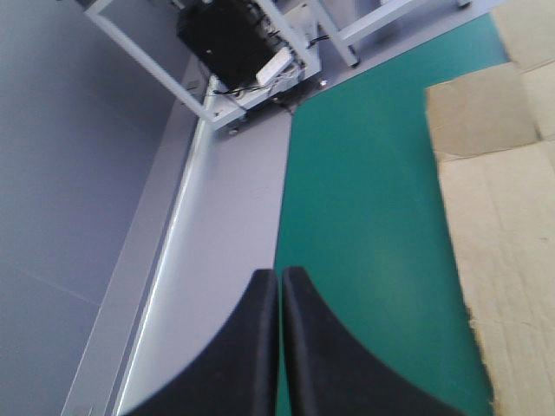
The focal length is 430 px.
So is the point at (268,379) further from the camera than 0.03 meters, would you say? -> Yes.
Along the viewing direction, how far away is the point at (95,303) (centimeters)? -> 245.8 centimeters.
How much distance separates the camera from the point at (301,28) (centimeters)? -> 255.1 centimeters.
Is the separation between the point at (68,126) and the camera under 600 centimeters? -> Yes.
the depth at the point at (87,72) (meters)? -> 2.715 meters.
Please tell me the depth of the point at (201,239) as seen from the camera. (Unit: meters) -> 2.390 meters.
